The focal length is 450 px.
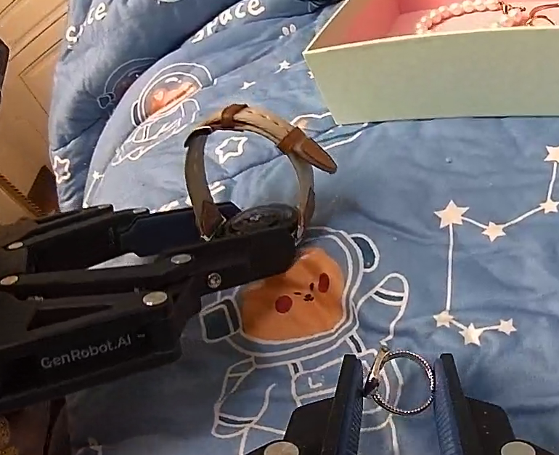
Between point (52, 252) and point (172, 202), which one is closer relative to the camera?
point (52, 252)

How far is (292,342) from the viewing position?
0.16 metres

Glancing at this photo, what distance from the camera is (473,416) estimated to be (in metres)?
0.08

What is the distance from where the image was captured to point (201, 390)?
161 millimetres

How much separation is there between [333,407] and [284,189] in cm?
14.3

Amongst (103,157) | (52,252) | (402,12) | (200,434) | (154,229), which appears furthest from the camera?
(103,157)

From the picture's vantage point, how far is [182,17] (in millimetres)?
384

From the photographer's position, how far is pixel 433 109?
210 mm

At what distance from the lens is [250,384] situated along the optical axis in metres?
0.15

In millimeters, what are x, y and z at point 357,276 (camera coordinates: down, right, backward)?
(18, 29, -166)

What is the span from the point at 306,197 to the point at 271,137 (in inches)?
1.22

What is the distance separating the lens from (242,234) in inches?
6.53

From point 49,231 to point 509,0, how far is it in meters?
0.33

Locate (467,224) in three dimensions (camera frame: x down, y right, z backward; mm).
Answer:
(-1, 72, -160)

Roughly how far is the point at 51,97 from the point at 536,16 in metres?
0.46

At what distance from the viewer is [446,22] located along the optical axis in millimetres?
282

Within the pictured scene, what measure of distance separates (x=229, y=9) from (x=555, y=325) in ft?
1.23

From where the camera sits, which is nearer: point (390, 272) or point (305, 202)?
point (390, 272)

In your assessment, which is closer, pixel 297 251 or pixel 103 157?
pixel 297 251

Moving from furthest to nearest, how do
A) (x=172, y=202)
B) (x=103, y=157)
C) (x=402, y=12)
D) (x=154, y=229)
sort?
(x=103, y=157)
(x=402, y=12)
(x=172, y=202)
(x=154, y=229)

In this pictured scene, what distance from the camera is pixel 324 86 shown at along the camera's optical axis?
231mm

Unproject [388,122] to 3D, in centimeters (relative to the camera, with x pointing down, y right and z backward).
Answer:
(-5.6, 5.6, -22.9)

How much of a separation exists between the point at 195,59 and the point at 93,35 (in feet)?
0.42
